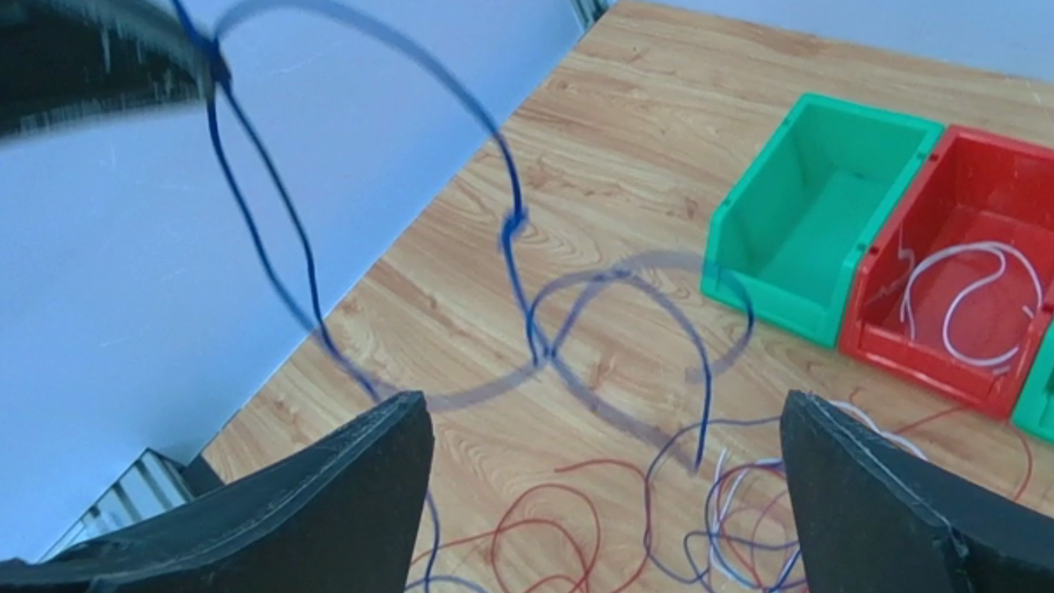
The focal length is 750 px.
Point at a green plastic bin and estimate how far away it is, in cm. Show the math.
Pixel: (813, 197)
Opposite edges: (756, 314), (862, 105)
Span in the image = sqrt((862 - 756)**2 + (314 - 105)**2) = 234 px
Physical span ~ 18.4 cm
Distance = focal length * physical span / span in the image = 750 * 18.4 / 234 = 59.0 cm
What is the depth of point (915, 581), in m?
0.08
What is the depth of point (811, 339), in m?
0.55
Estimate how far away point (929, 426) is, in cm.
51.4
